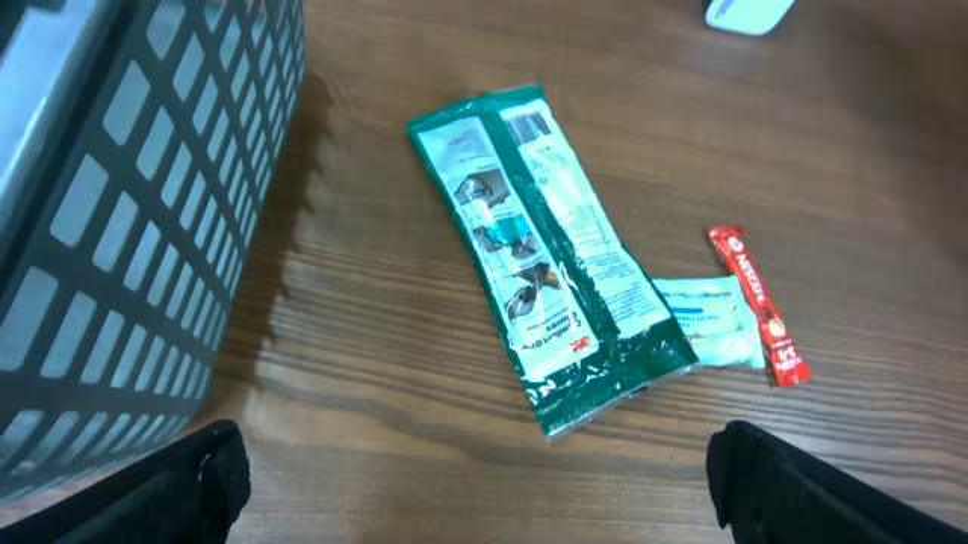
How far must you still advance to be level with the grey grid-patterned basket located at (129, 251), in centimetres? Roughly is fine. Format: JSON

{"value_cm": 11}

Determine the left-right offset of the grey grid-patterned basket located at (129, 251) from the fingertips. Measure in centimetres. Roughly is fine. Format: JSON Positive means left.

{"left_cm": 14}

